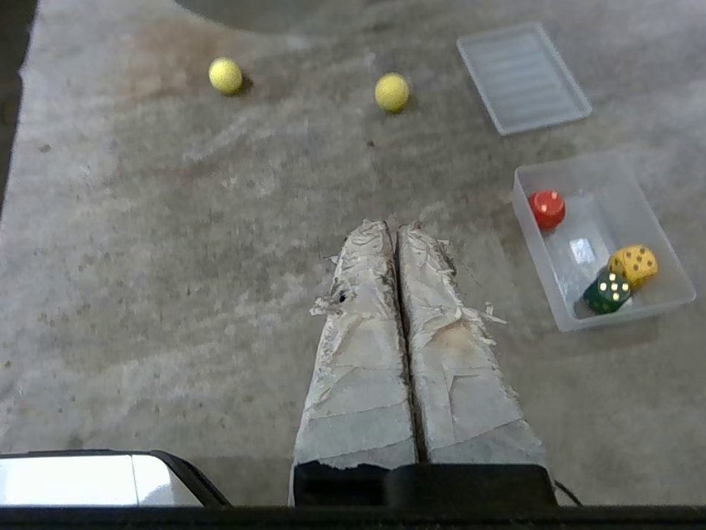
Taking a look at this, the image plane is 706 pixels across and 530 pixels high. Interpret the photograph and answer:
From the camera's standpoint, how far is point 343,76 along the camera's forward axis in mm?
999

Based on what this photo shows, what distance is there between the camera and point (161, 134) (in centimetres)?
97.0

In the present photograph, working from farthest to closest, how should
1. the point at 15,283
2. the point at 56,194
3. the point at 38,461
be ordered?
the point at 56,194 > the point at 15,283 > the point at 38,461

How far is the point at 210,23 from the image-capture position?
3.668ft

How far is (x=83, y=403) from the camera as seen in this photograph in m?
0.731

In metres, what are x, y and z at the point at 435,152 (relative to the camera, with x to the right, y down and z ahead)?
(0.154, -0.209, 0.887)

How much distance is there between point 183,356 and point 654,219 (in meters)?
0.756

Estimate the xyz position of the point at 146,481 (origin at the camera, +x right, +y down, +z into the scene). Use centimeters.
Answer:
(-19.1, 20.0, 43.4)

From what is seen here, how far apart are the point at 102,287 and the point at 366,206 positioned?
0.483m

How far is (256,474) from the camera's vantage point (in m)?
0.664

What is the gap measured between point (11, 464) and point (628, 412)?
2.446ft

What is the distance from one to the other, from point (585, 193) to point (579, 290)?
190 mm

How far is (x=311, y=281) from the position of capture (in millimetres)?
791

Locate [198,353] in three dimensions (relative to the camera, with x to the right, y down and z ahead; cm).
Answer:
(-24.7, 14.1, 75.2)

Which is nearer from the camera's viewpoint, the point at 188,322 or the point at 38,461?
the point at 38,461

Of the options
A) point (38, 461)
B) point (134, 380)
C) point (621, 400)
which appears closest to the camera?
point (38, 461)

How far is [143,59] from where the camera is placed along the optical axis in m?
1.079

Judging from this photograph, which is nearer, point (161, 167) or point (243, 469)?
point (243, 469)

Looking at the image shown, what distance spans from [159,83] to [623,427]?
3.566 feet

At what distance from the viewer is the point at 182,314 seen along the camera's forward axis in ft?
2.572

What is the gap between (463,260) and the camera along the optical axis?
78.2cm

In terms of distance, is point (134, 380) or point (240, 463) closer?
point (240, 463)

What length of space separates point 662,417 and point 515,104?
1.967 ft
